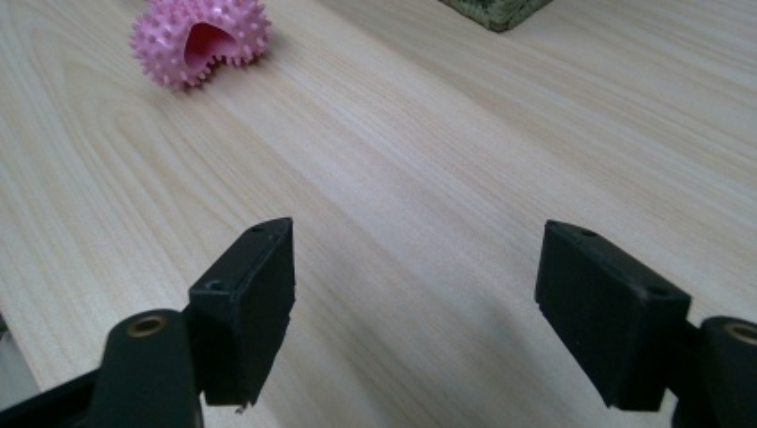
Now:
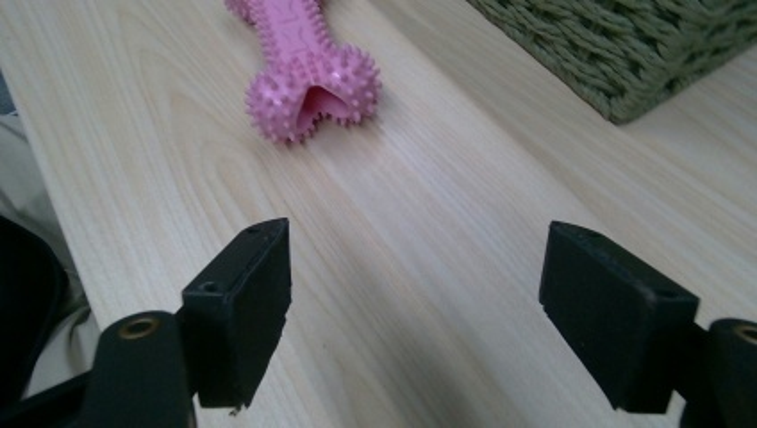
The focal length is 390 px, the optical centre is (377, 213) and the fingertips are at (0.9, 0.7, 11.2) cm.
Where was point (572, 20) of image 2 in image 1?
out of view
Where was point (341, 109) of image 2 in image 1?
[232, 47]
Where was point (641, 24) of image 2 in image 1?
out of view
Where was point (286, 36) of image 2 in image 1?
out of view
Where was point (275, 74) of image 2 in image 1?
[156, 13]
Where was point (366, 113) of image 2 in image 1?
[258, 48]
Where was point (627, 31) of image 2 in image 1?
out of view
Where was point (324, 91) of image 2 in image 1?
[209, 28]
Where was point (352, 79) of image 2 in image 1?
[234, 10]
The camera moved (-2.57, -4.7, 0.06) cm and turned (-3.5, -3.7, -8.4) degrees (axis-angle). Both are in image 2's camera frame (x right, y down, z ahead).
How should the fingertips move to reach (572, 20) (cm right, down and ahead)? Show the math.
Same point in image 1: out of view, so can't triangulate
Estimated depth ≈ 16.4 cm
Right of the camera = (x − centre x) × depth ÷ focal length = (572 − 377) × 16.4 ÷ 390 = 8.2 cm
Down from the camera = (y − centre y) × depth ÷ focal length = (20 − 213) × 16.4 ÷ 390 = -8.1 cm
From the fingertips = (right, down, depth) − fingertips = (8.2, -8.1, 16.4) − (0.9, 0.7, 11.2) = (7.3, -8.8, 5.2) cm
Would the fingertips close on that exact spot? no
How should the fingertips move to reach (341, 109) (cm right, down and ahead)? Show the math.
Same point in image 1: (232, 47)
Lens distortion: small
With the camera's turn undone = (232, 47) rotated by (3.5, 3.7, 8.4) degrees = (284, 4)
Parallax in y = 4 − 109 = -105 px
Pixels from centre = 4 − 213 = -209 px
Depth = (focal length × move down − pixels from centre × move ahead) ÷ parallax = (390 × (-4.7) − (-209) × 0.06) ÷ (-105) = (-1833 − (-12.54)) ÷ (-105) = -1820.46 ÷ (-105) = 17.3 cm
Right of the camera = (x − centre x) × depth ÷ focal length = (341 − 377) × 17.3 ÷ 390 = -1.6 cm
Down from the camera = (y − centre y) × depth ÷ focal length = (109 − 213) × 17.3 ÷ 390 = -4.6 cm
From the fingertips = (right, down, depth) − fingertips = (-1.6, -4.6, 17.3) − (0.9, 0.7, 11.2) = (-2.5, -5.3, 6.1) cm
Would the fingertips close on that exact spot? no
